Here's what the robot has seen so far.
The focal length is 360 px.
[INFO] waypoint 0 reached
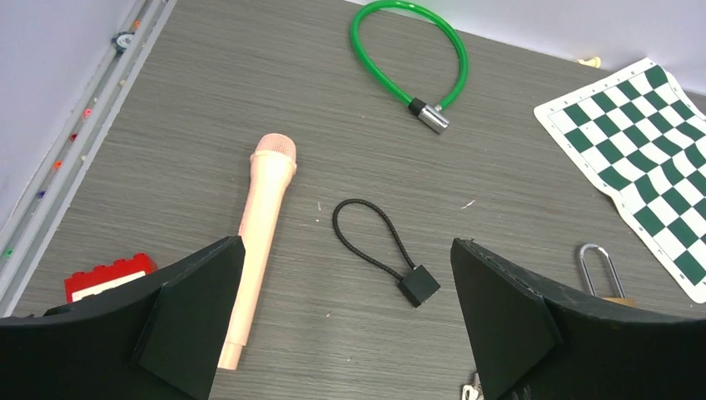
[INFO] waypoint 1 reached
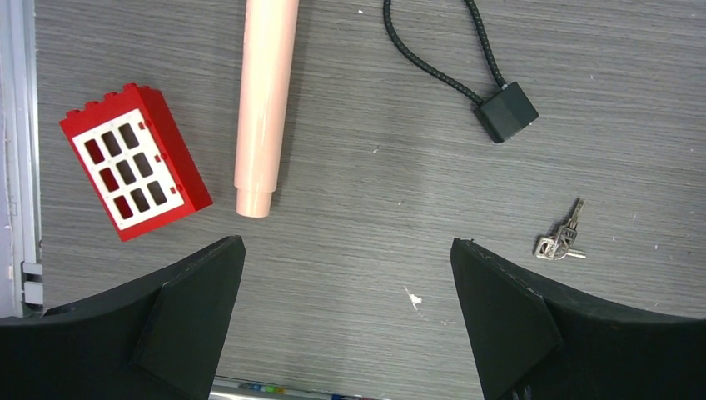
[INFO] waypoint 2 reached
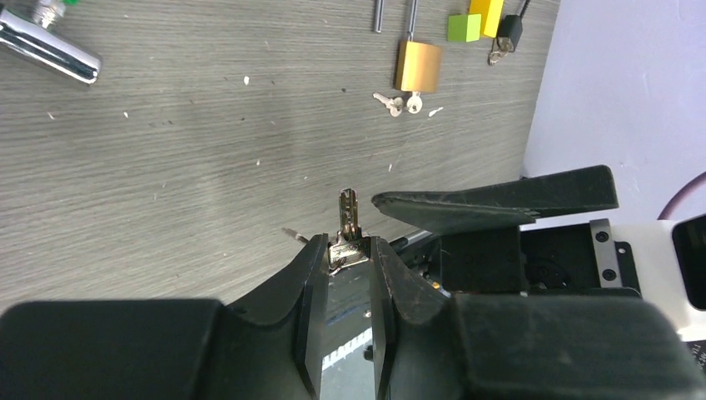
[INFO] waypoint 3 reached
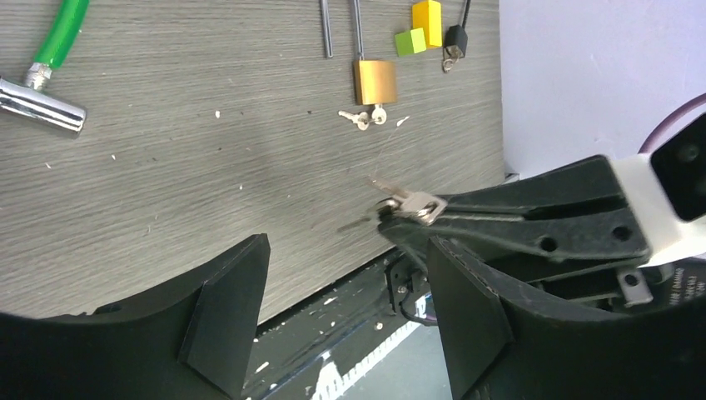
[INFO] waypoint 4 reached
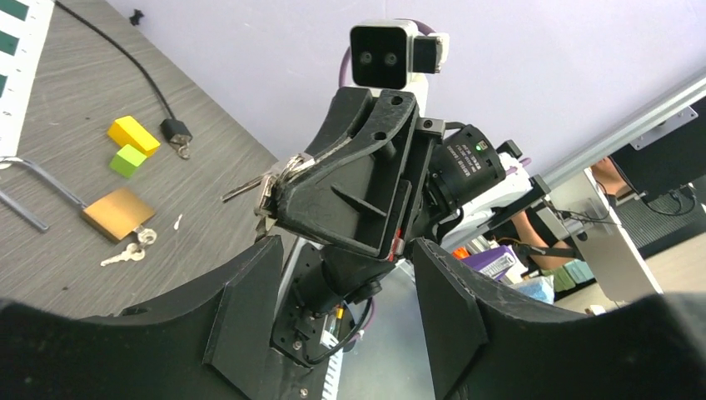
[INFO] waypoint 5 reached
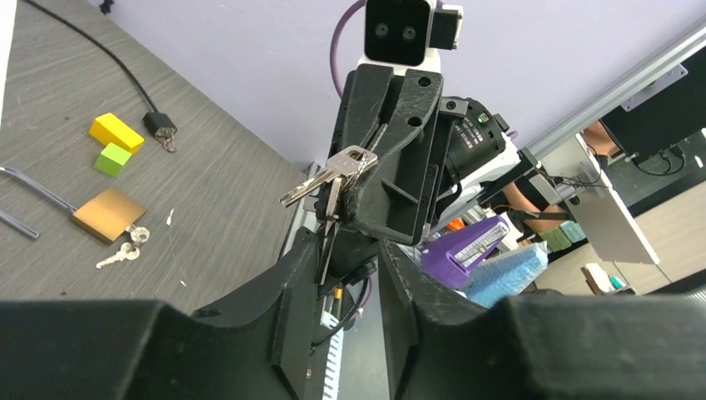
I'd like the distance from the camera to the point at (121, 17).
Its depth is about 62.1 cm.
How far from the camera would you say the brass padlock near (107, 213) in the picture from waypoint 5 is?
The camera is 37.3 cm from the brass padlock near (107, 213) in the picture from waypoint 5.
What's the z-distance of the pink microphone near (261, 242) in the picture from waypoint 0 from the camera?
About 34.4 cm.
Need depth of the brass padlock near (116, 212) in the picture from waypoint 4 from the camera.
Somewhere near 37.4 cm.
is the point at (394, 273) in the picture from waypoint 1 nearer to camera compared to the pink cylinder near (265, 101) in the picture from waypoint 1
No.
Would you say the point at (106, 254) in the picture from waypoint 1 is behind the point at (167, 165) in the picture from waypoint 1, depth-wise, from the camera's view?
Yes.
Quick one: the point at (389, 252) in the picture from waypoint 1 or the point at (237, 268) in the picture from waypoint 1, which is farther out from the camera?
The point at (389, 252) in the picture from waypoint 1.
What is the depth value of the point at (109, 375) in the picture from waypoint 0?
Around 6.7 cm.
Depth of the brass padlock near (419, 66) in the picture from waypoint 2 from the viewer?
Roughly 35.1 cm.
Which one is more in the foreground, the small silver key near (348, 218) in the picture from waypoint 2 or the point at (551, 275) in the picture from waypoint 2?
The small silver key near (348, 218) in the picture from waypoint 2 is closer.
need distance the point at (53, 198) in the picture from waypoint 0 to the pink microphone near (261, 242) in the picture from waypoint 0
Around 22.0 cm.
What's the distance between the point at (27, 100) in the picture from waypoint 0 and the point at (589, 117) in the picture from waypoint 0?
It's about 74.6 cm.
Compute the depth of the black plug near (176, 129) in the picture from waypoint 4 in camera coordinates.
About 50.8 cm from the camera.
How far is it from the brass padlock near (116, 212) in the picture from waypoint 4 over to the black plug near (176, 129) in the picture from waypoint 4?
Just about 17.5 cm.
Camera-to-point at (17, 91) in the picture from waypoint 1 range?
I'd estimate 29.1 cm.
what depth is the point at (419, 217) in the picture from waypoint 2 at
I'd estimate 19.7 cm.
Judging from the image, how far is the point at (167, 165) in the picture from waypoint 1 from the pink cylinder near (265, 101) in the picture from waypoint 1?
Roughly 8.4 cm in a straight line.
